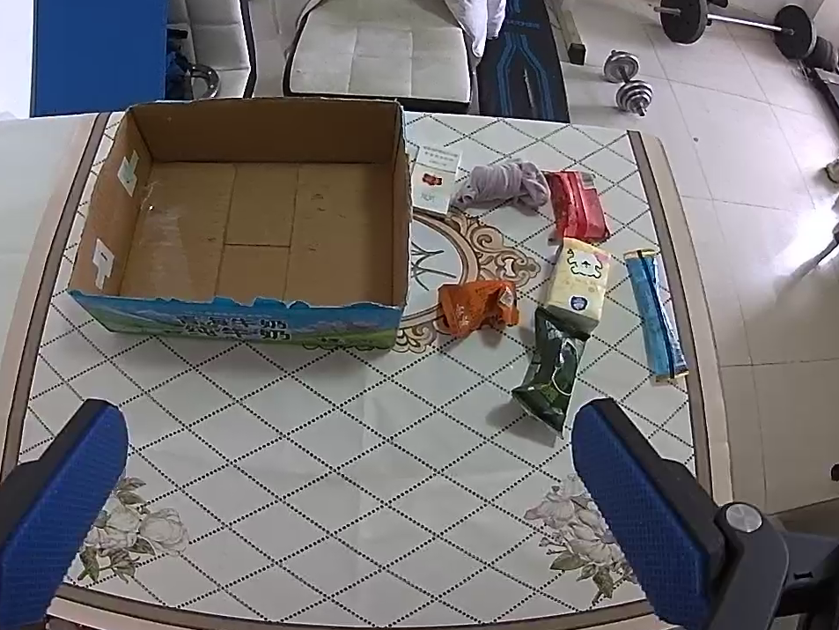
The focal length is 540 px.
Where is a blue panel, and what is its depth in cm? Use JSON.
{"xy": [100, 41], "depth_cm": 98.5}
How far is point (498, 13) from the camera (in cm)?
143.4
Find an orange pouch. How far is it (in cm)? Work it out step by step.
Position in the image: (477, 310)
Edges: (439, 313), (516, 300)
Size in pixels = √((516 − 439)² + (313 − 300)²) = 78 px
Physical size ≈ 8.5 cm
Depth = focal length × physical size / size in pixels = 540 × 8.5 / 78 = 58.8 cm
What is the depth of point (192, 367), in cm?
56.3
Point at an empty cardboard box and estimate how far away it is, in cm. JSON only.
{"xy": [257, 218], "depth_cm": 64.9}
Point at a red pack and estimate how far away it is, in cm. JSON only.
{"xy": [578, 204], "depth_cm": 63.3}
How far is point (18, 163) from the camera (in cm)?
70.9
